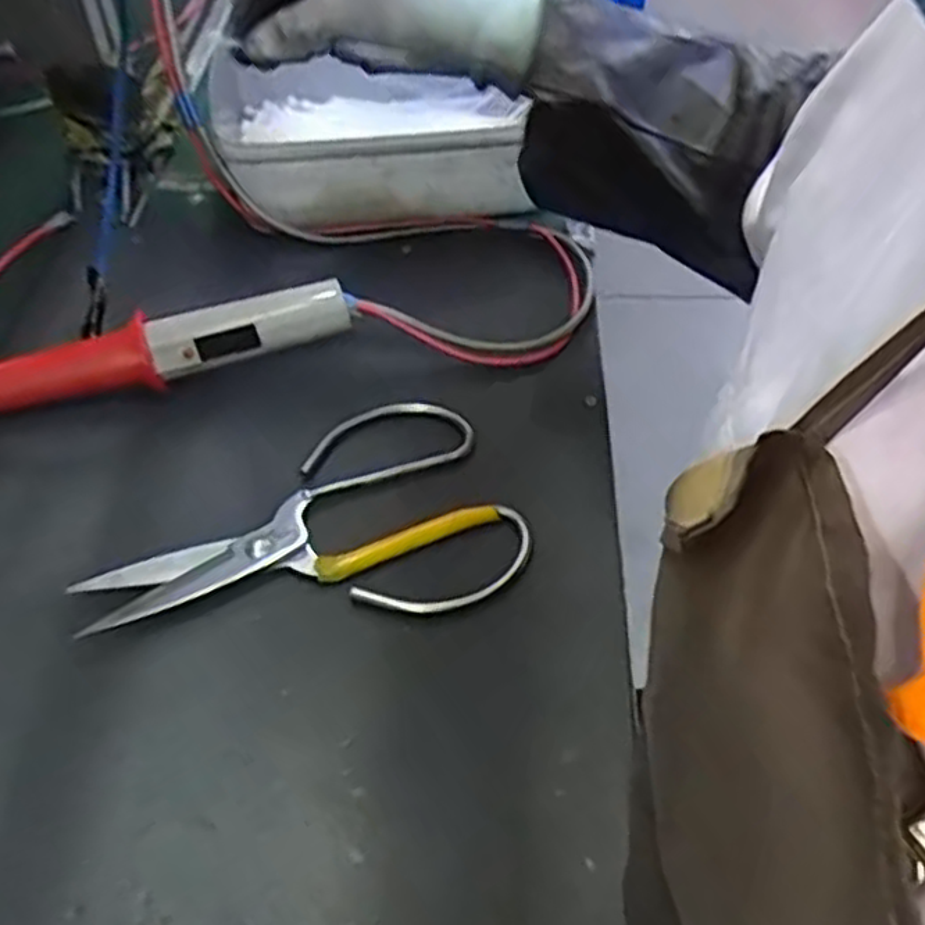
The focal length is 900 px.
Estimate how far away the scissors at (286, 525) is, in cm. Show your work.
Edge pixels: (66, 589), (529, 560)
True size parallel to the image plane ~ 22.0 cm
Size in the image = sqrt((529 - 66)**2 + (589 - 560)**2) = 464 px
Depth = focal length * true size / size in the image = 900 * 22.0 / 464 = 42.7 cm
